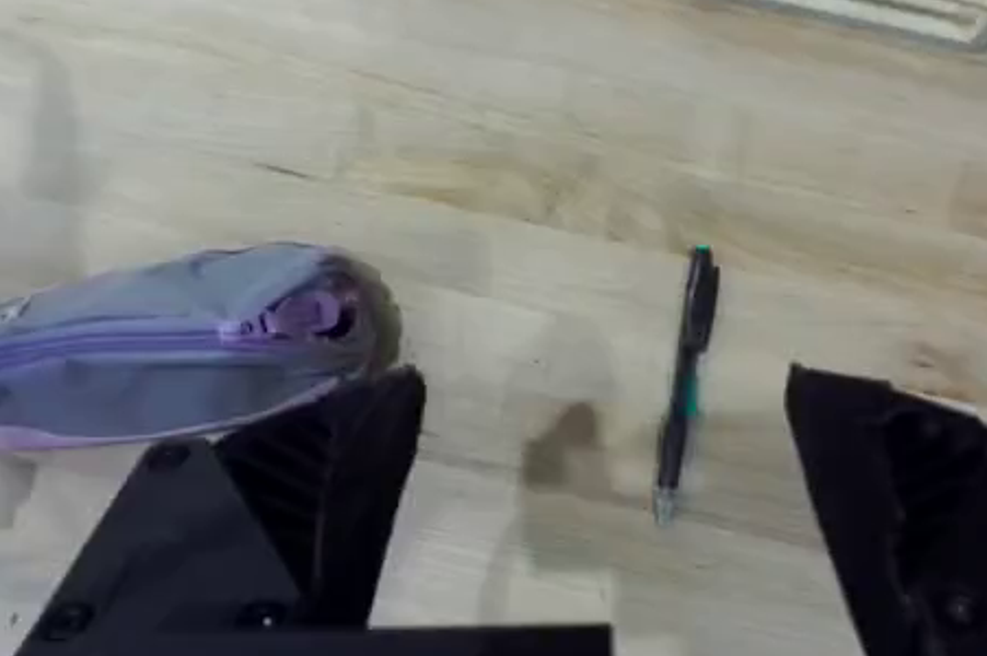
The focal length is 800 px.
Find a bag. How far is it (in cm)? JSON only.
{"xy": [132, 353], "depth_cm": 33.5}
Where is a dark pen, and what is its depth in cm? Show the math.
Position in the image: (681, 385)
Edges: (662, 521), (708, 248)
Span in pixels = √((708 - 662)² + (521 - 248)²) = 277 px
Physical span ≈ 14.6 cm
Depth = focal length · physical span / span in pixels = 800 · 14.6 / 277 = 42.2 cm
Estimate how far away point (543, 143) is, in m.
0.445
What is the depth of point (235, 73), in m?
0.453
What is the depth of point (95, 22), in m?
0.458
